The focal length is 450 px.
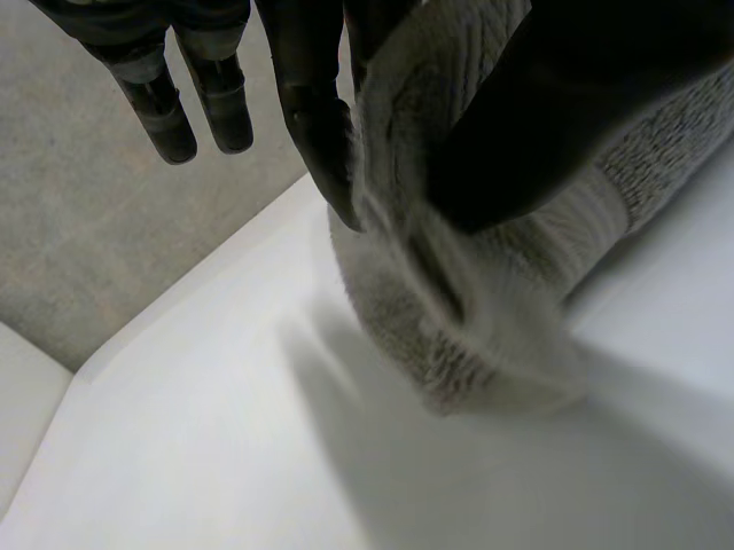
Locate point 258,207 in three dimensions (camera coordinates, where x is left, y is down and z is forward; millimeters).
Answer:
(155, -100, 637)

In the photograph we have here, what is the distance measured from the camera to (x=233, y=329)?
35.6cm

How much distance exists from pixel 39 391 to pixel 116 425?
0.23m

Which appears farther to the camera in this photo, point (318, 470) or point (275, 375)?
point (275, 375)

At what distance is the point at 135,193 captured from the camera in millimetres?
578

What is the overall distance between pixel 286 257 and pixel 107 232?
1.020 ft

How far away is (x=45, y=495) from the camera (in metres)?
0.34

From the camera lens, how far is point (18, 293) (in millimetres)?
562

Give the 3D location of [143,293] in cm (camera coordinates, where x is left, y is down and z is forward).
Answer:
(30.7, 2.1, 61.4)

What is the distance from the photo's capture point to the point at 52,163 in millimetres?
537

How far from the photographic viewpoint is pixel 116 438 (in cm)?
33.7

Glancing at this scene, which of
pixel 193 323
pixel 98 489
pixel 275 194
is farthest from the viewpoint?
pixel 275 194

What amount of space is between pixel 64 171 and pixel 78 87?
0.10 metres

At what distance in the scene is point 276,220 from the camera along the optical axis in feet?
1.77

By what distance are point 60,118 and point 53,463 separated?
0.39 m

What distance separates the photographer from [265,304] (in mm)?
357

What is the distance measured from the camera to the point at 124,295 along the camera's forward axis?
60.6cm

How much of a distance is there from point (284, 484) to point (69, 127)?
1.763 ft

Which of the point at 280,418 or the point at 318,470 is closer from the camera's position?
the point at 318,470

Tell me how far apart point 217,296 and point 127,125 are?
0.919 feet

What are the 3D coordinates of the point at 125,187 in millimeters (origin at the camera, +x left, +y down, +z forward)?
(310, -117, 572)

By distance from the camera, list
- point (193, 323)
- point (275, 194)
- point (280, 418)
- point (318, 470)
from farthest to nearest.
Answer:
point (275, 194), point (193, 323), point (280, 418), point (318, 470)

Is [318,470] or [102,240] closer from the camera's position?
[318,470]
